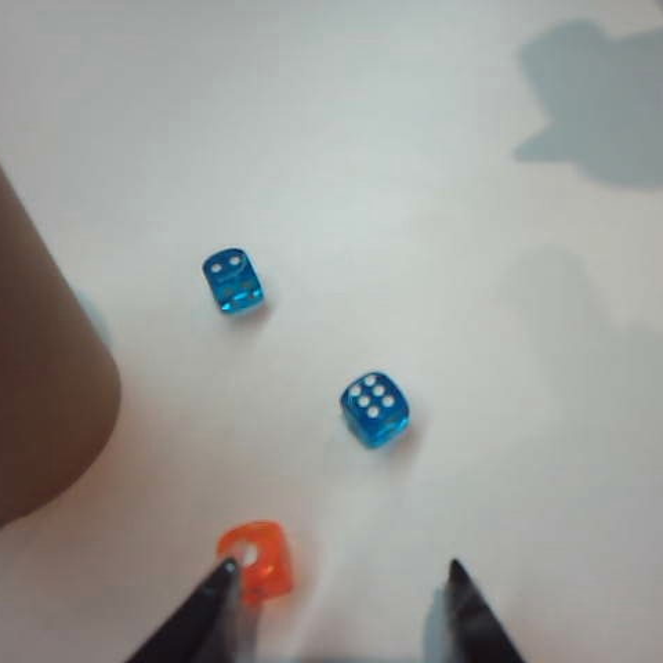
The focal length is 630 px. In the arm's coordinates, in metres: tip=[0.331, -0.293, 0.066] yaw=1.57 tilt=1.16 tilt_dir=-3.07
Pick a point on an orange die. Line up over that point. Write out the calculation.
Orange die: pixel (258, 560)
Where the gripper would land: (376, 629)
Gap right in the image ≈ -0.020 m
Gap up in the image ≈ 0.009 m
Image right, in the arm's axes = (cos(yaw), sin(yaw)) = (cos(1.57), sin(1.57)) = (0.001, 1.000)
Image up, in the arm's axes = (-sin(yaw), cos(yaw)) = (-1.000, 0.001)
Move = gap right * image right + gap up * image up = -0.020 * (0.001, 1.000) + 0.009 * (-1.000, 0.001) = (-0.009, -0.020) m
New position = tip + move = (0.331, -0.293) + (-0.009, -0.020) = (0.322, -0.313) m
Length of the move = sqrt((-0.009)^2 + (-0.020)^2) = 0.022 m
Already lined up (within 0.02 m)? 0.022 >= 0.02, so no
